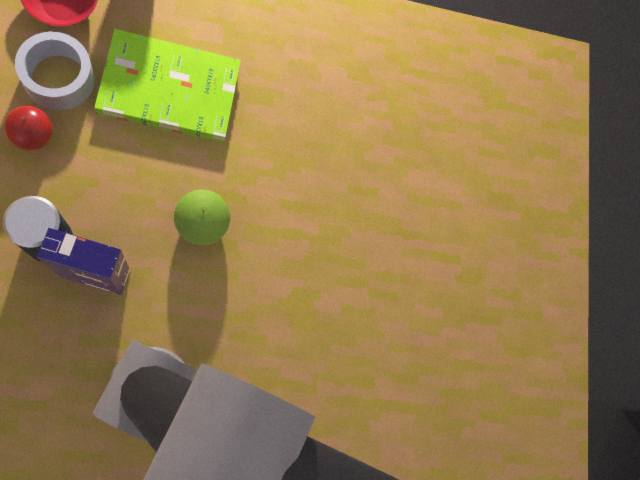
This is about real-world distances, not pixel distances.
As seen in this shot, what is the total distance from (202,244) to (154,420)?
0.435 m

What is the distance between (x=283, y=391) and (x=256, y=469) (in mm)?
555

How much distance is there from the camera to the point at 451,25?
1.115 metres

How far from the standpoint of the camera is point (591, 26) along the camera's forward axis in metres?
2.048

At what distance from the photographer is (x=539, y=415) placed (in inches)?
39.40

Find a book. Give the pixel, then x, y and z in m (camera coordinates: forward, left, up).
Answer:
(167,86), at (0.950, 0.233, 0.235)

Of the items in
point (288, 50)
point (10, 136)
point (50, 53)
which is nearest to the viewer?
point (10, 136)

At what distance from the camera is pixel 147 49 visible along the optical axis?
955 mm

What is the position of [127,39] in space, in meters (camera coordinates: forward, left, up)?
(0.951, 0.295, 0.307)

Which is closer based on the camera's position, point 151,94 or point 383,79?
point 151,94

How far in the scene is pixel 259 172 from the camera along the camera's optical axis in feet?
3.212

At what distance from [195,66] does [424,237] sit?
45.5cm

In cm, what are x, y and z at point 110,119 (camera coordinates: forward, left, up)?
(94.3, 31.8, 18.3)

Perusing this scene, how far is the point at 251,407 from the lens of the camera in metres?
0.375

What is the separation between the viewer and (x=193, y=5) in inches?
39.83

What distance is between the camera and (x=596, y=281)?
1856mm

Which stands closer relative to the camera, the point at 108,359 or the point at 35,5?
the point at 108,359

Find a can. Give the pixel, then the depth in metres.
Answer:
(32, 223), 0.772 metres

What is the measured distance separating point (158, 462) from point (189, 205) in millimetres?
530
